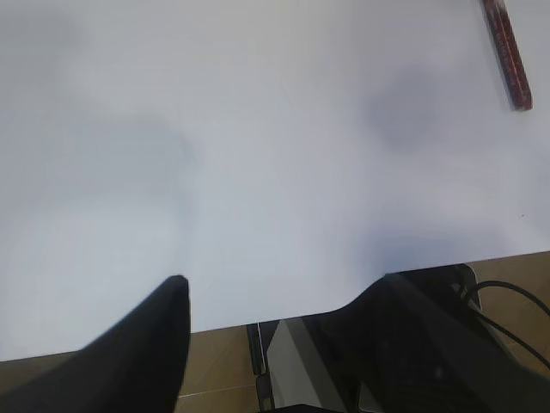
the depth at the red glue pen located at (x=506, y=52)?
a: 0.359 metres b: 0.561 metres c: 0.230 metres
a
Estimate the distance from the camera to the spot at (x=270, y=276).
a: 0.162 metres b: 0.350 metres
b
Judging by depth only, is the spot at (x=495, y=383) nearer to the viewer than the spot at (x=411, y=163)?
a: No b: Yes
b
Compute the depth of the spot at (x=233, y=345) in camera coordinates.
a: 1.691 metres b: 2.608 metres c: 4.021 metres d: 1.097 metres
d
Could you figure out which of the spot at (x=244, y=347) and the spot at (x=35, y=343) is farther away?
a: the spot at (x=244, y=347) b: the spot at (x=35, y=343)
a
